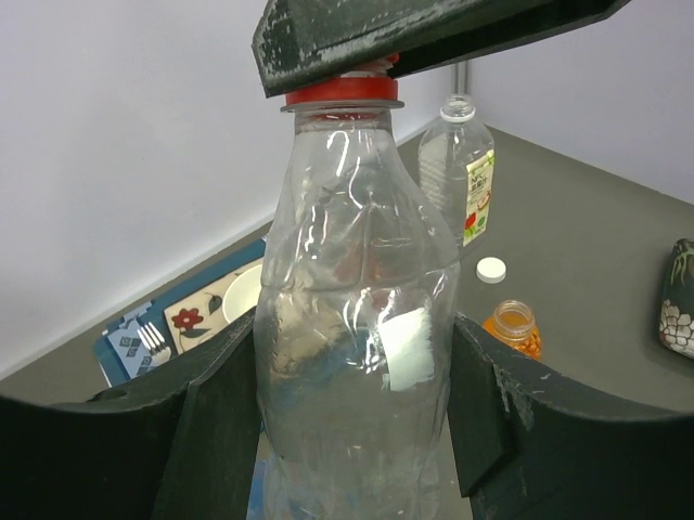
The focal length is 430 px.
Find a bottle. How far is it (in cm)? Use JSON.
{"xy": [352, 330], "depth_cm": 10.1}
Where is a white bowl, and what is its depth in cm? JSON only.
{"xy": [242, 295], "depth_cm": 56.9}
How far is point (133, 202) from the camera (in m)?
0.639
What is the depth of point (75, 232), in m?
0.609
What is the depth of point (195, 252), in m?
0.743
